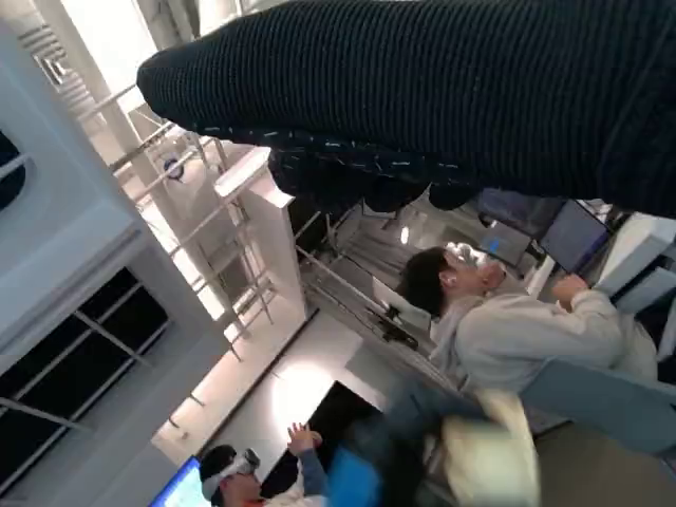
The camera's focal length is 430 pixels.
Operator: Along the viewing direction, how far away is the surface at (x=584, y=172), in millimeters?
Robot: The estimated depth of the surface at (x=584, y=172) from the camera is 61 mm.
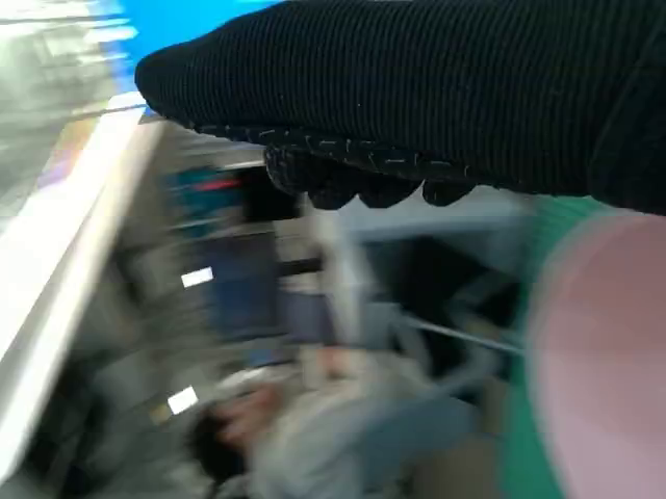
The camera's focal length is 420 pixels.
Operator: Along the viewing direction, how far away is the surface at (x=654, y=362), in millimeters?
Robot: The estimated depth of the surface at (x=654, y=362) from the camera is 204 mm.
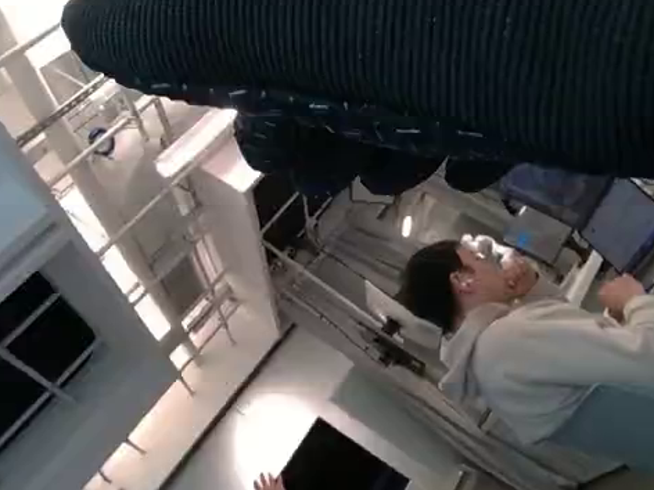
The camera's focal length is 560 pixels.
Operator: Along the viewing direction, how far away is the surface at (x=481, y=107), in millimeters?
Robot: The estimated depth of the surface at (x=481, y=107) from the camera is 67 mm.
